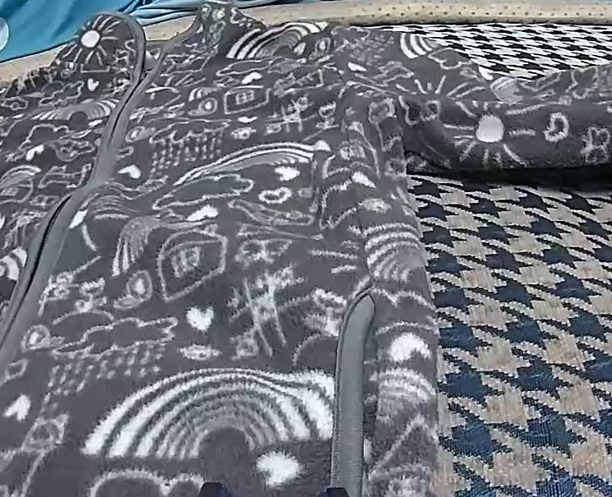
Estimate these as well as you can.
* **point (511, 290) distance from viewpoint:** 230 mm.
* **point (213, 469) depth (from camera):** 170 mm.
* **point (246, 60) depth estimate:** 464 mm.
* **farthest of point (441, 349) and point (357, 203):** Point (357, 203).
* **point-to-point distance point (441, 349)–point (357, 203):** 83 mm.
* **point (511, 290) / point (232, 260) distance:** 109 mm.
